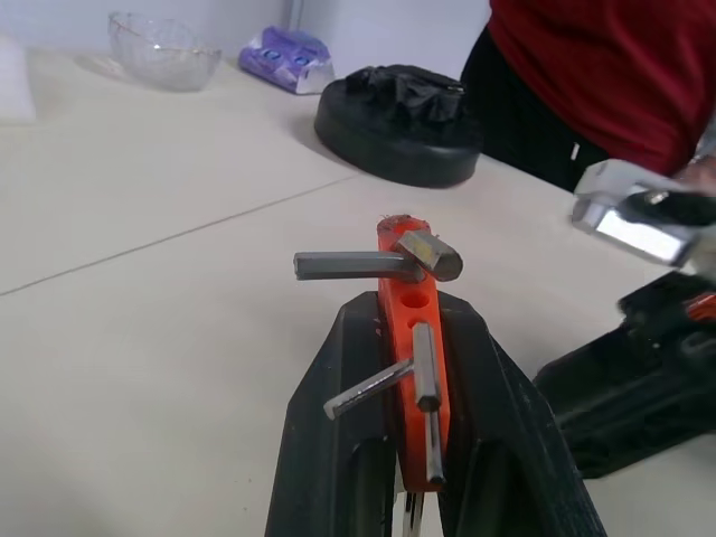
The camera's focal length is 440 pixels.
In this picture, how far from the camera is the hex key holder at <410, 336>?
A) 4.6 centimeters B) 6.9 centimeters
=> B) 6.9 centimeters
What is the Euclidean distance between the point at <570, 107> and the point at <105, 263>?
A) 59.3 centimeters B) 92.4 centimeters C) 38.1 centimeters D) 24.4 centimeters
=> A) 59.3 centimeters
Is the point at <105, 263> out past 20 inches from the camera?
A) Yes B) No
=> B) No
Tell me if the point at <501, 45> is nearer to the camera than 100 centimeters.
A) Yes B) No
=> A) Yes
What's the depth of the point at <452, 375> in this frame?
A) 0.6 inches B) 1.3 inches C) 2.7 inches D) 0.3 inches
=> C) 2.7 inches
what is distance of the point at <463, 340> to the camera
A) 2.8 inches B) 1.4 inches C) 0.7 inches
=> A) 2.8 inches
